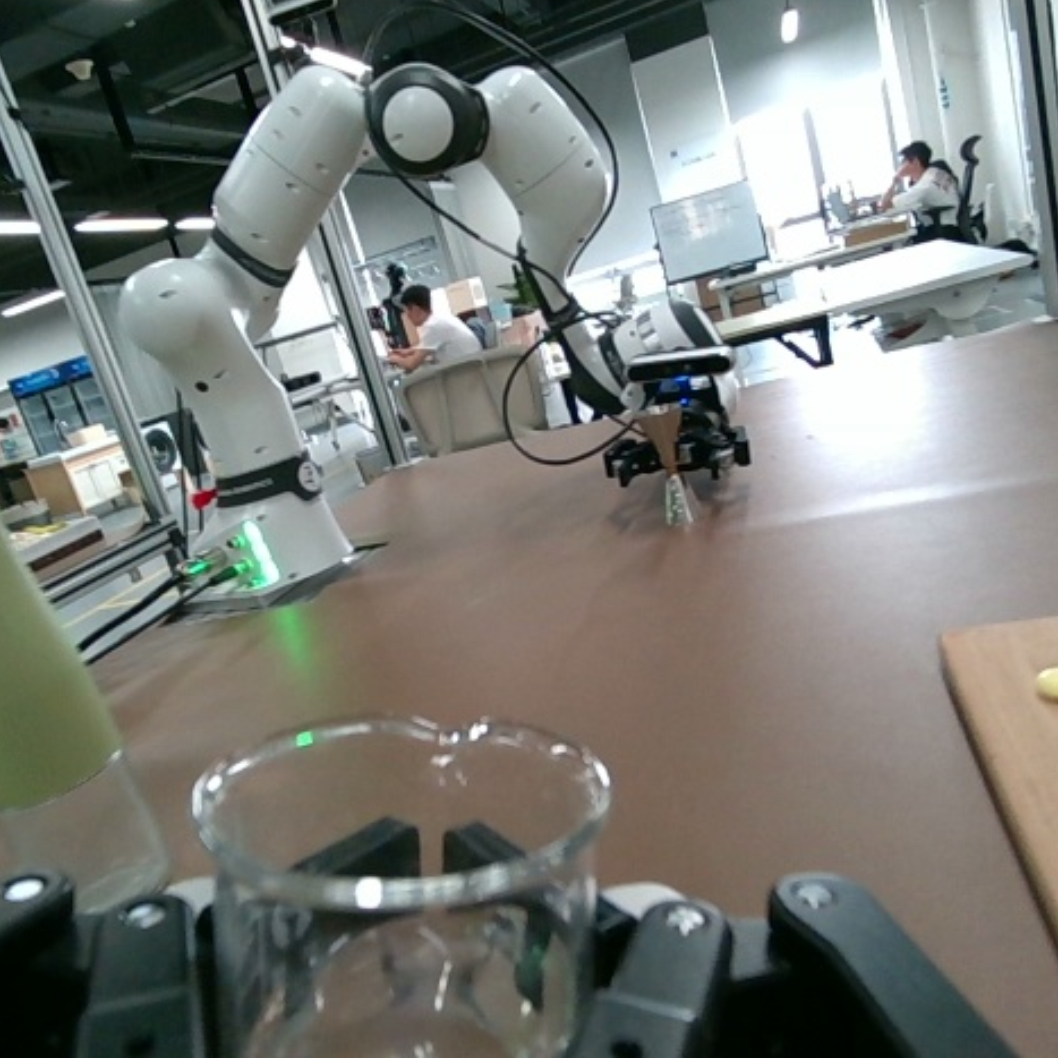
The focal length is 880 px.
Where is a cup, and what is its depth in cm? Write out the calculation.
Pixel: (406, 900)
Endpoints: (216, 888), (594, 888)
Apparent size = 594 - 216 = 378 px
Physical size ~ 4.6 cm
Distance = focal length * physical size / apparent size = 880 * 4.6 / 378 = 10.7 cm
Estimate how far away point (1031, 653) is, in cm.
44.2
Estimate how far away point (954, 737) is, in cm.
42.4
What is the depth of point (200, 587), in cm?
104.0
